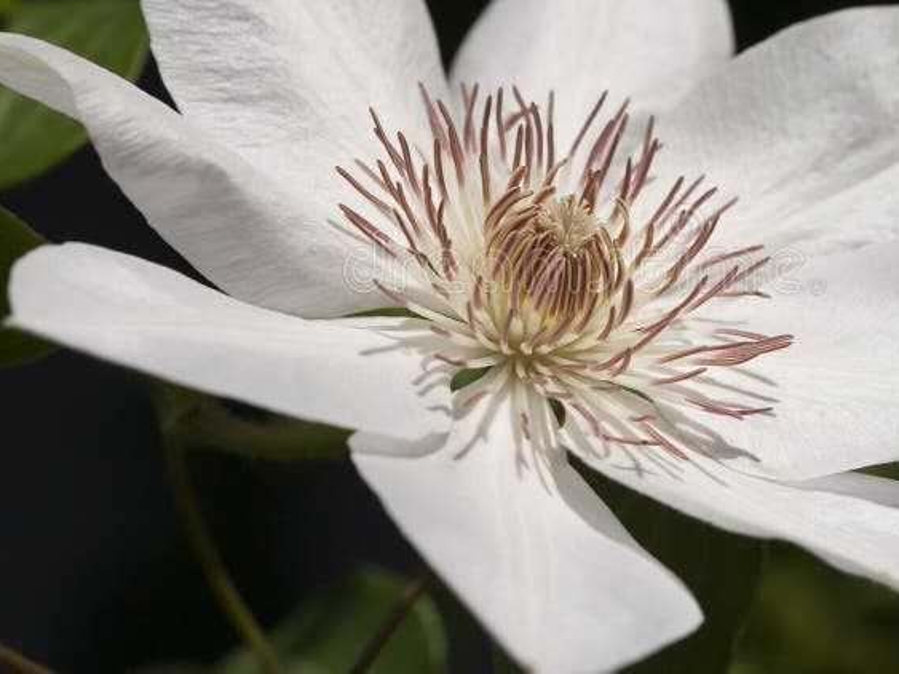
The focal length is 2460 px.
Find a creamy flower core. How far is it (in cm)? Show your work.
Location: (561, 269)
Endpoints: (372, 125), (765, 412)
Size in pixels = √((765 − 372)² + (412 − 125)²) = 487 px
True size ≈ 5.2 cm
Depth = focal length × true size ÷ size in pixels = 2460 × 5.2 ÷ 487 = 26.3 cm
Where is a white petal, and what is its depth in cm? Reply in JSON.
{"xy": [869, 537], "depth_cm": 23.0}
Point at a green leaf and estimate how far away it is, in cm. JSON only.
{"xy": [29, 123], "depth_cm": 26.8}
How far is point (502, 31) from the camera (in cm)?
28.8
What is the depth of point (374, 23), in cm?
26.6
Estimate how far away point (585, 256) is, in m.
0.26
